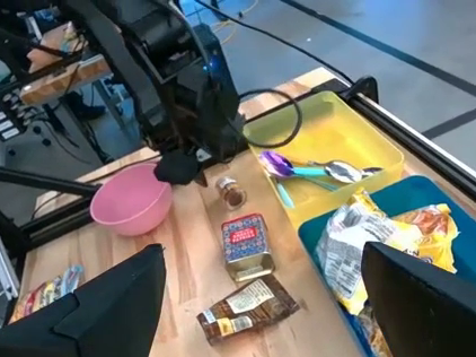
**The gripper needs to line up with the snack bag at pixel 431,218; what side-to-side move does that take (centimeters)? Answer in a sentence.**
The arm's lateral step to align the jaws with the snack bag at pixel 431,218 is 21.5 cm to the right.

**The packet at pixel 259,304: nearer than 60 cm to the end effector's fingertips? Answer yes or no.**
yes

**distance camera the snack bag at pixel 431,218
Report lengths in centimeters. Answer in a sentence.**
Measured from the camera, the snack bag at pixel 431,218 is 42.5 cm away.

